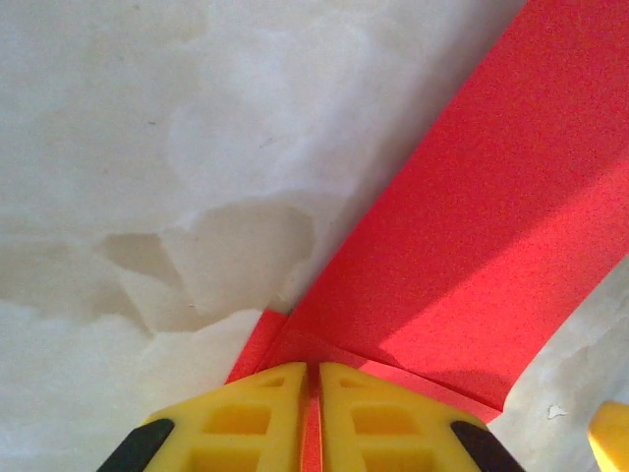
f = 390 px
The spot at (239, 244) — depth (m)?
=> About 0.076 m.
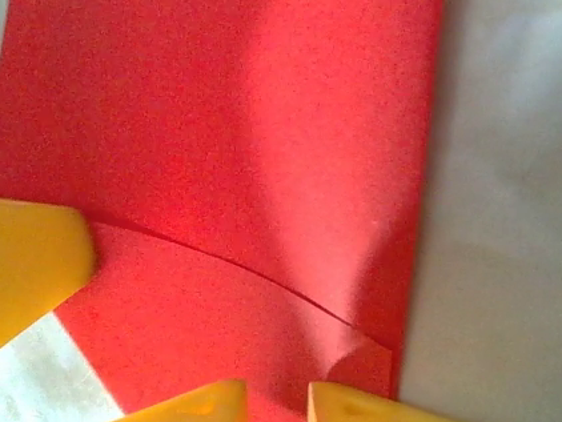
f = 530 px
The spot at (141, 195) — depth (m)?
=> About 0.109 m.
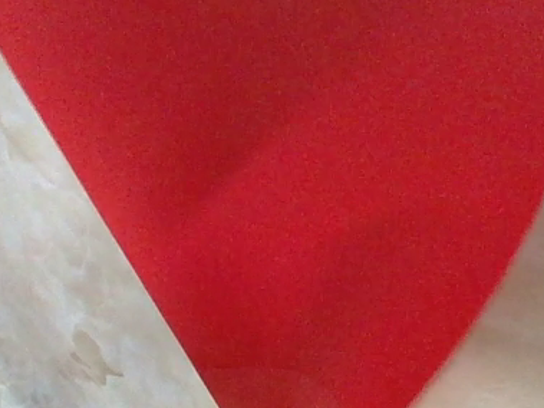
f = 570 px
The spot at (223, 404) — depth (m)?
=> About 0.164 m.
